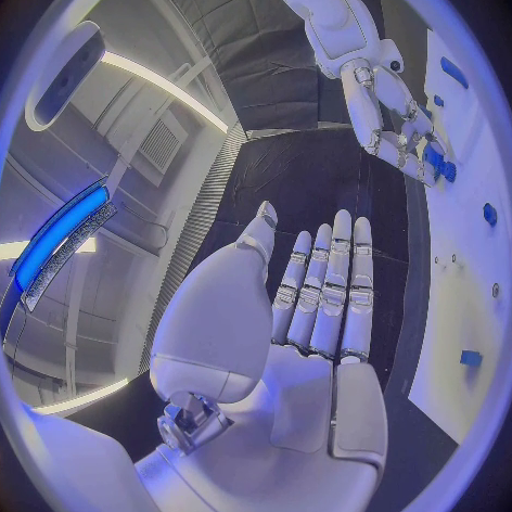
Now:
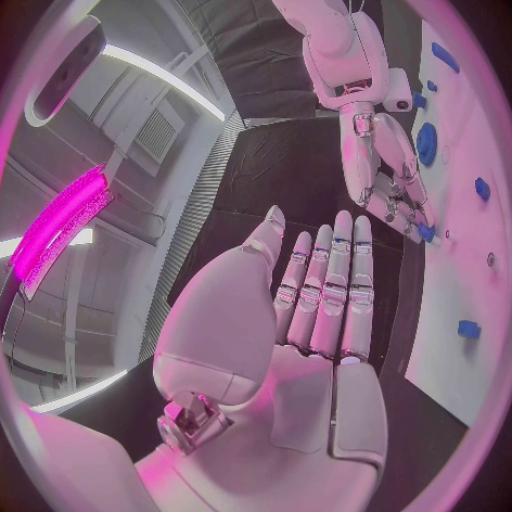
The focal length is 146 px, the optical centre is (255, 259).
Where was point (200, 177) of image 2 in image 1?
[203, 188]
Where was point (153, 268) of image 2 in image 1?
[155, 278]
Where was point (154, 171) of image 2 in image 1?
[157, 181]
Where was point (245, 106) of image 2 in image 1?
[247, 118]
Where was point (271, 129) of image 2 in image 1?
[273, 141]
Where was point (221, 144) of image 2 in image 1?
[224, 156]
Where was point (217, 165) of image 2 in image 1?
[220, 176]
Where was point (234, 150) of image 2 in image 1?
[237, 161]
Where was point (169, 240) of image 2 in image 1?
[172, 250]
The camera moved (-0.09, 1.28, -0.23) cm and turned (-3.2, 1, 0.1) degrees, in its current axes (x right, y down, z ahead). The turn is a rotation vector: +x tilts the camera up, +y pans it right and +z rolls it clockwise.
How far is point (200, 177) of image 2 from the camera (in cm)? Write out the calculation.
Match in image 1: (203, 188)
Lens distortion: too large to triangulate
Estimated depth ≈ 161.7 cm
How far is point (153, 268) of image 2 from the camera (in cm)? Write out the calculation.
Match in image 1: (155, 278)
Lens distortion: too large to triangulate
Estimated depth ≈ 166.1 cm
